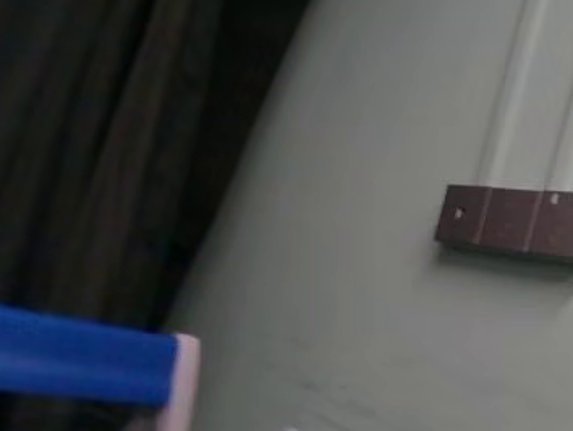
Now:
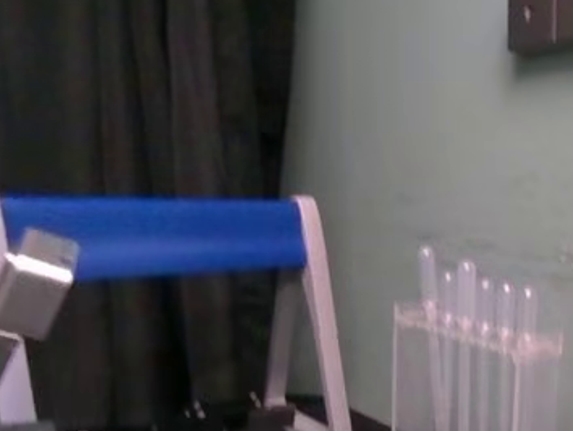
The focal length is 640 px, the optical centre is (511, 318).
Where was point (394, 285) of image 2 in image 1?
[263, 427]
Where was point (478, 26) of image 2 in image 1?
[412, 209]
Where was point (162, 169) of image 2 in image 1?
[50, 259]
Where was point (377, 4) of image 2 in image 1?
[326, 160]
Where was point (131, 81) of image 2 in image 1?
[51, 167]
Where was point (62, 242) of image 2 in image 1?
out of view
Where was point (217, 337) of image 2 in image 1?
out of view
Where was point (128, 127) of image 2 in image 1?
[29, 208]
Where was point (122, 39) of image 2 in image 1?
[57, 127]
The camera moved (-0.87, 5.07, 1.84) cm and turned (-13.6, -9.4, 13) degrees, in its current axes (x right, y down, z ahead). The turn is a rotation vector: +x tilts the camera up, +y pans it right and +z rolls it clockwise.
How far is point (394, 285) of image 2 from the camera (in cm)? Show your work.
In image 1: (263, 427)
Lens distortion: small
Without the rotation = (263, 427) rotated by (13.6, 9.4, -13) degrees = (393, 312)
Shift in y = 312 - 285 = 27 px
Pixels from centre = 312 - 318 = -6 px
Depth = (focal length · move down - pixels from centre · move ahead) / shift = (640 · 5.07 - (-6) · 1.84) / 27 = (3244.8 - (-11.04)) / 27 = 3255.84 / 27 = 120.6 cm
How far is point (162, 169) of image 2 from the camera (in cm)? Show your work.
In image 1: (50, 259)
Lens distortion: too large to triangulate
Estimated depth ≈ 94.4 cm
